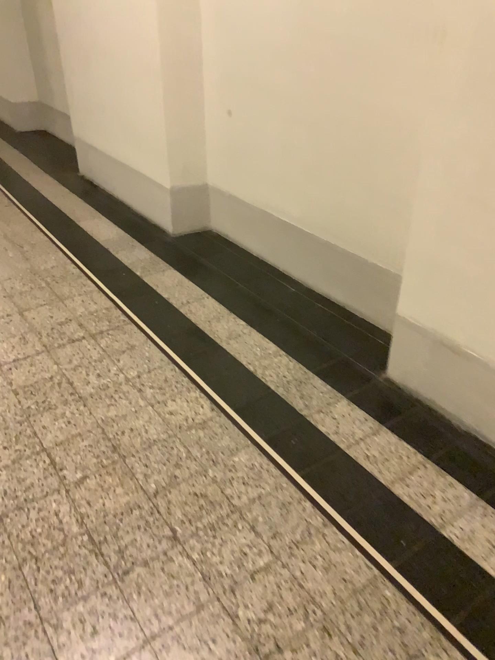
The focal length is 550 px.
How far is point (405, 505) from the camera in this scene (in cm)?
171

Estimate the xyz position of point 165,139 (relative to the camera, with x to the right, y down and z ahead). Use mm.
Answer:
(-477, -1075, 3215)

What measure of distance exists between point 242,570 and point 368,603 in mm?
344

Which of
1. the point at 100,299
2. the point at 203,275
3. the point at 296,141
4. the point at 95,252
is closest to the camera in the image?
the point at 296,141

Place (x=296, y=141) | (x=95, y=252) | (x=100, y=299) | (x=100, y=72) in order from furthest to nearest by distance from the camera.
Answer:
(x=100, y=72) → (x=95, y=252) → (x=100, y=299) → (x=296, y=141)

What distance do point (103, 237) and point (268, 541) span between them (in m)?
2.48

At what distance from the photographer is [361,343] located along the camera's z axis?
2.46 metres

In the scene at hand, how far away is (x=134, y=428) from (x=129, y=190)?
7.99ft

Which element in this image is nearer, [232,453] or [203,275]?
[232,453]

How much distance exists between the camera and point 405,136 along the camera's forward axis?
6.99 feet

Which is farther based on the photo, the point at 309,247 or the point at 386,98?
the point at 309,247

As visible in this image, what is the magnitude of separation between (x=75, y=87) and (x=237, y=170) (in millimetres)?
1907

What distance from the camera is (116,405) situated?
2125 mm

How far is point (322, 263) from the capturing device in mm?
2789

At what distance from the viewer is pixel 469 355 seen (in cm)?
186

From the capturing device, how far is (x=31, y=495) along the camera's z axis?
1745 millimetres

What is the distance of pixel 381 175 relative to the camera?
229 cm

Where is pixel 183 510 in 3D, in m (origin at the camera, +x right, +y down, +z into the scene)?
(-0.20, 0.58, 1.69)

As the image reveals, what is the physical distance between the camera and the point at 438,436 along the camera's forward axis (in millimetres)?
1966

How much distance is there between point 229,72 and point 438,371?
1.98 metres

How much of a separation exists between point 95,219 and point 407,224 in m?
2.35

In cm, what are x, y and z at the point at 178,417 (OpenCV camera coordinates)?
(-26, 36, 206)

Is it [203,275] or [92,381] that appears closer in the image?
[92,381]
